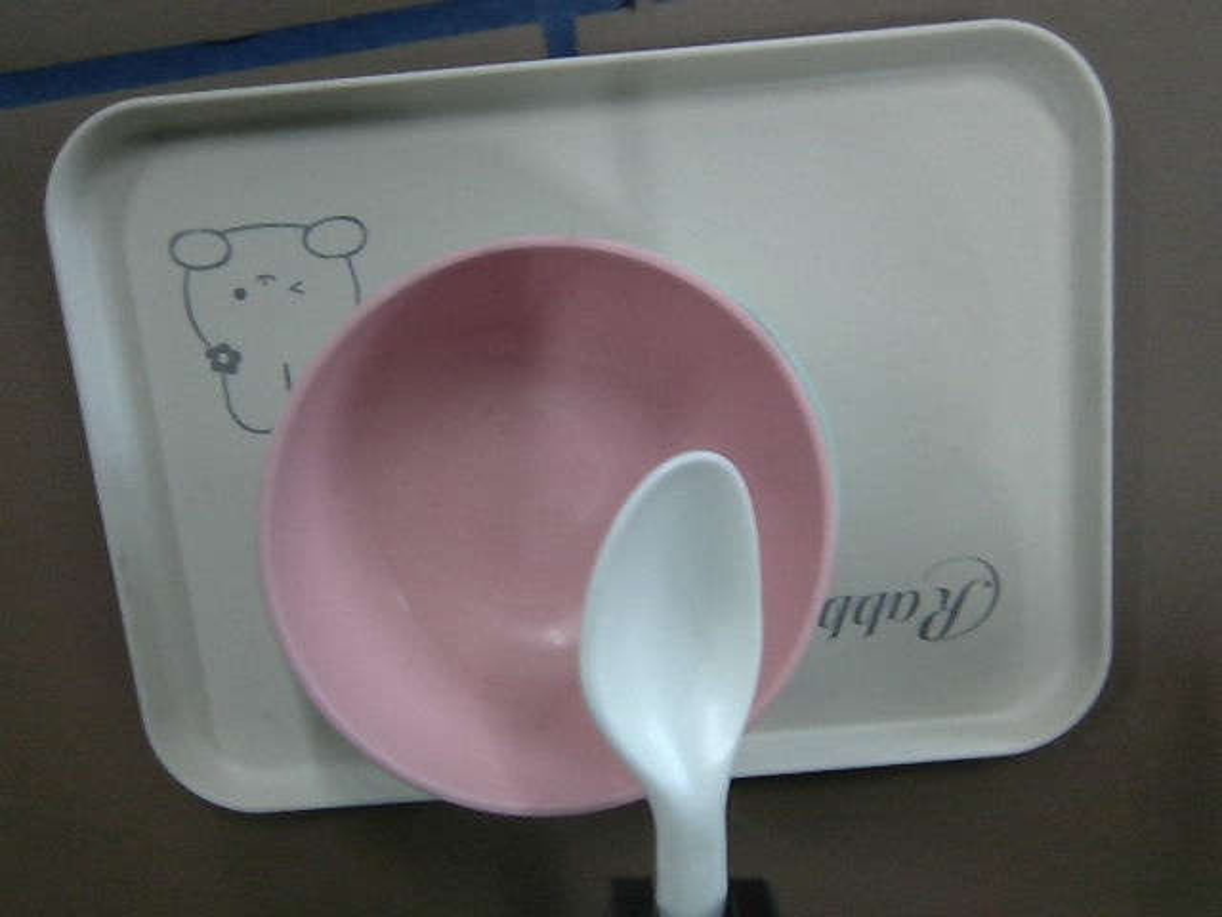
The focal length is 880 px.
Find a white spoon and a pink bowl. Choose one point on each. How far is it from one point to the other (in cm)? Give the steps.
White spoon: at (673, 629), depth ≈ 17.6 cm
Pink bowl: at (464, 440), depth ≈ 25.3 cm
Gap in the image plane ≈ 6.7 cm
Depth gap = 25.3 - 17.6 = 7.7 cm
Total distance = sqrt(gap in the image plane^2 + depth gap^2) = sqrt(6.7^2 + 7.7^2) = 10.2 cm
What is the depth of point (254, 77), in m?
0.260
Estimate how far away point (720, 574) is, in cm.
18.6
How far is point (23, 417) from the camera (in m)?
0.278
